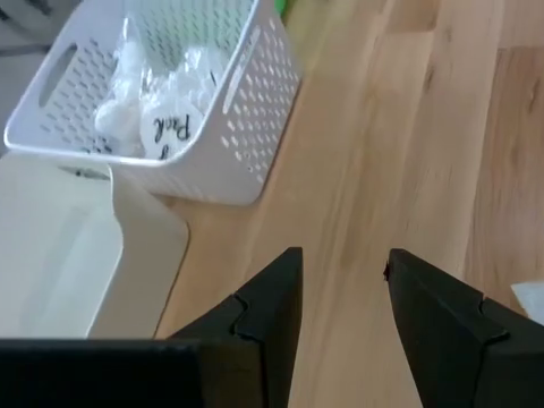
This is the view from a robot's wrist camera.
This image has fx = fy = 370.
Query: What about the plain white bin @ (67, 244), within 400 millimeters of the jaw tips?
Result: Yep
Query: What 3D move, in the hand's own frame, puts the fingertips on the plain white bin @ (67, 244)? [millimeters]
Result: Left 224 millimeters; down 83 millimeters; forward 189 millimeters
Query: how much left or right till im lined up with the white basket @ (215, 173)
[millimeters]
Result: Left 69 millimeters
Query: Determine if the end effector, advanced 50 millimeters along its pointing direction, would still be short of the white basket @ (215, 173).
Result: Yep
